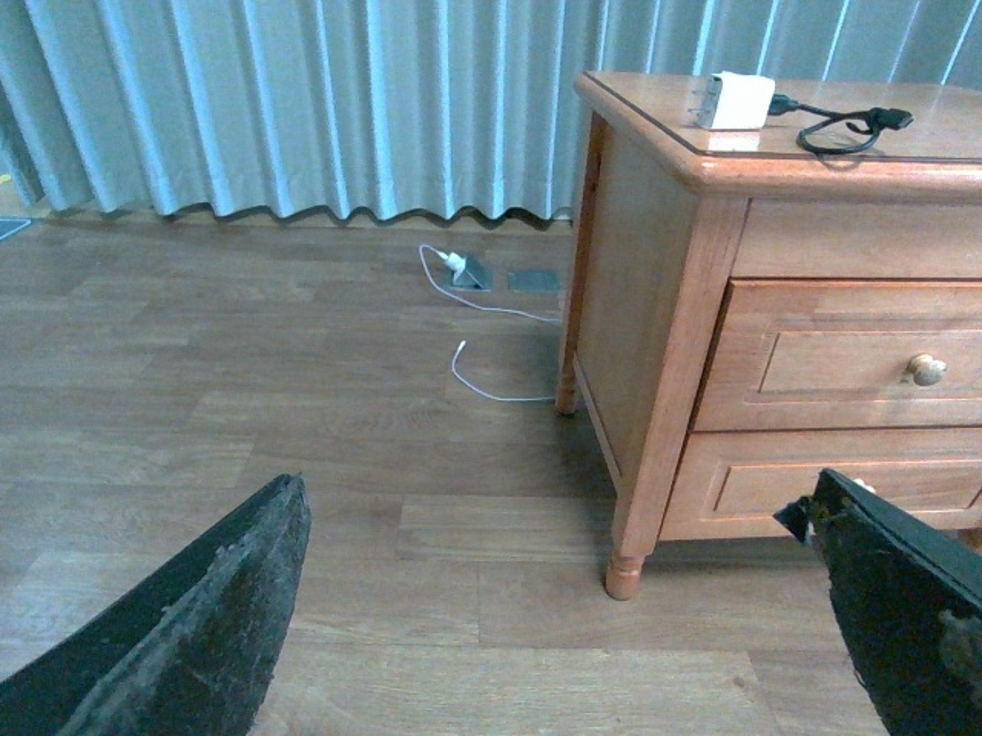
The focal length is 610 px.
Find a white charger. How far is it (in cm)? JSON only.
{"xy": [738, 98], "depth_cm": 45.0}
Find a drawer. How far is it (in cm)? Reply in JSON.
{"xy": [813, 353], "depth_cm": 51.1}
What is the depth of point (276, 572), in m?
0.091
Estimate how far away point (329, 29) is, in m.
1.431
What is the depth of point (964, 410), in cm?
55.9
